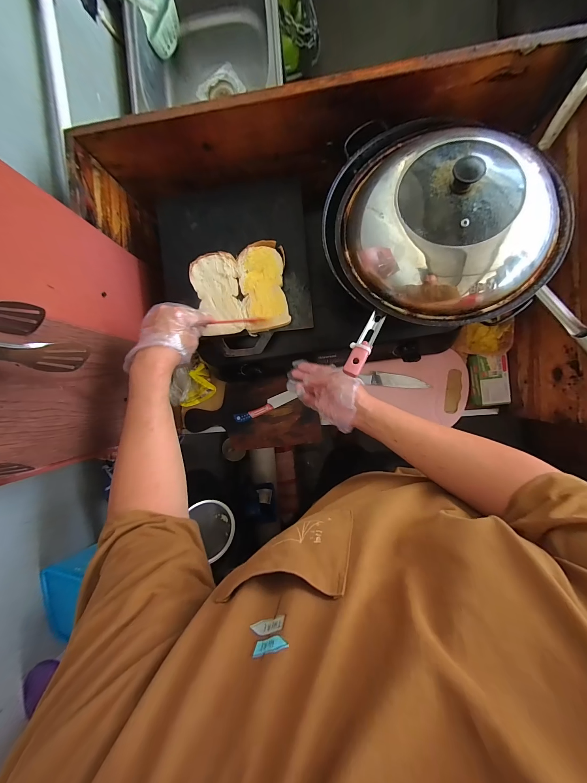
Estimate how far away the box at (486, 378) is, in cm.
62.8
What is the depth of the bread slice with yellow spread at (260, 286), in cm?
52.7
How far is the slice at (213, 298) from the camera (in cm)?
53.9
